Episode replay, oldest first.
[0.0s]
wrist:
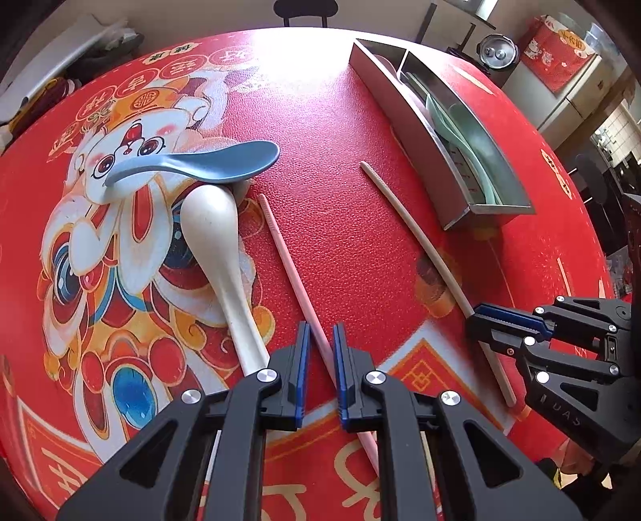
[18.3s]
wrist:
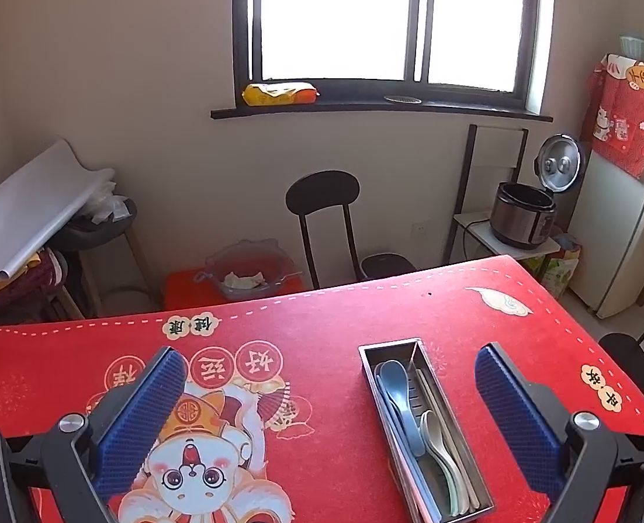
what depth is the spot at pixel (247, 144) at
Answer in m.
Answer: approx. 1.185 metres
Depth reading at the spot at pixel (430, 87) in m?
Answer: approx. 1.368 metres
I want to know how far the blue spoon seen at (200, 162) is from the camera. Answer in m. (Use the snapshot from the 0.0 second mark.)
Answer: approx. 0.146 metres
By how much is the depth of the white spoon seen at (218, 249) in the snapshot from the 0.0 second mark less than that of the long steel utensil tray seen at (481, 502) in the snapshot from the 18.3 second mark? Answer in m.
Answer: 0.197 metres
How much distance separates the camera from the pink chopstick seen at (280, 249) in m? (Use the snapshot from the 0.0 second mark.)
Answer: approx. 0.144 metres
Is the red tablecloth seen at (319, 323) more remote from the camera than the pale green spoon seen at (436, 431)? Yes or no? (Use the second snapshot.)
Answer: yes
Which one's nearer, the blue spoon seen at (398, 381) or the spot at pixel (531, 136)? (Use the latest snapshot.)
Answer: the blue spoon seen at (398, 381)
